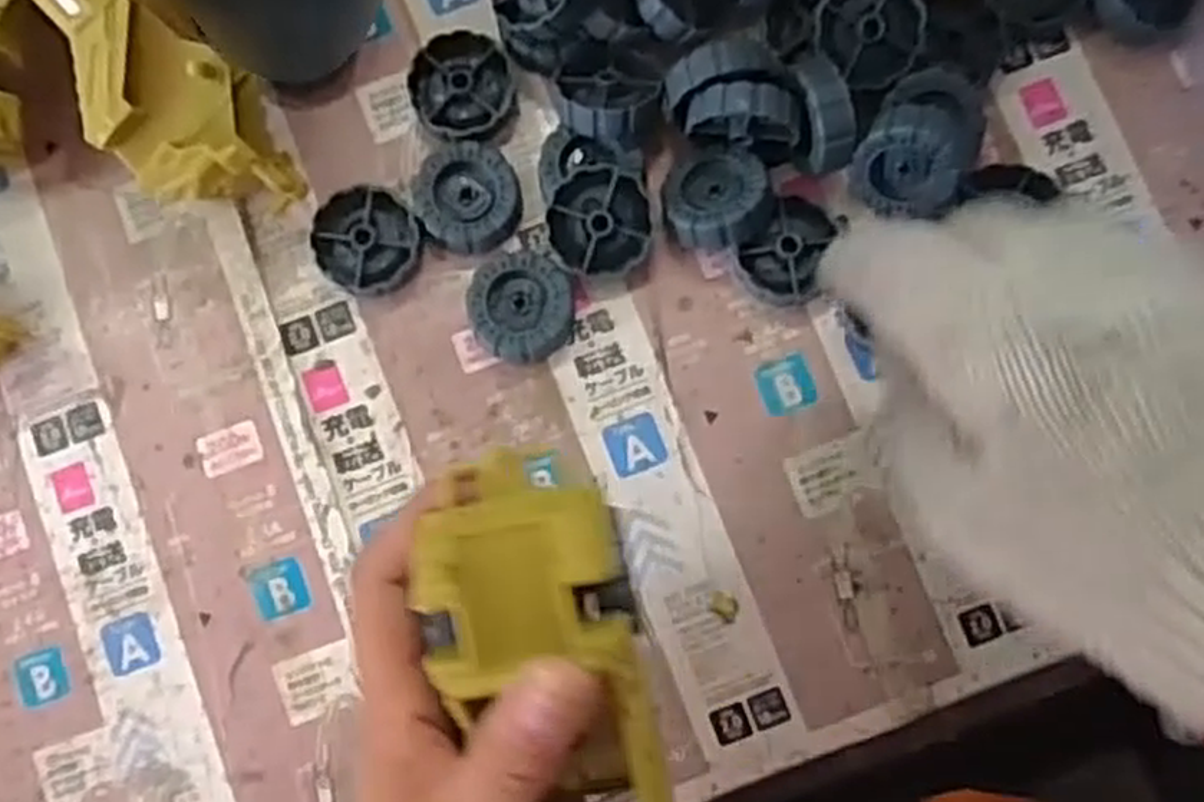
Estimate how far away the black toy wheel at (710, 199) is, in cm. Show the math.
Opposite edges: (660, 198), (773, 198)
Real size: about 4.0 cm
Apparent size = 773 - 660 = 113 px
Focal length: about 1070 px
Distance from the camera = focal length * real size / apparent size = 1070 * 4.0 / 113 = 37.9 cm
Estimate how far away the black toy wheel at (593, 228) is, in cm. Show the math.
Opposite edges: (598, 166), (598, 278)
Real size: about 4.0 cm
Apparent size = 278 - 166 = 112 px
Distance from the camera = focal length * real size / apparent size = 1070 * 4.0 / 112 = 38.2 cm
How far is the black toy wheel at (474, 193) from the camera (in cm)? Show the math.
Opposite edges: (467, 143), (467, 256)
Real size: about 4.1 cm
Apparent size = 256 - 143 = 113 px
Distance from the camera = focal length * real size / apparent size = 1070 * 4.1 / 113 = 38.8 cm
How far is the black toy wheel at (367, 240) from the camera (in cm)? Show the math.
Opposite edges: (309, 240), (424, 240)
Real size: about 4.2 cm
Apparent size = 424 - 309 = 115 px
Distance from the camera = focal length * real size / apparent size = 1070 * 4.2 / 115 = 39.1 cm
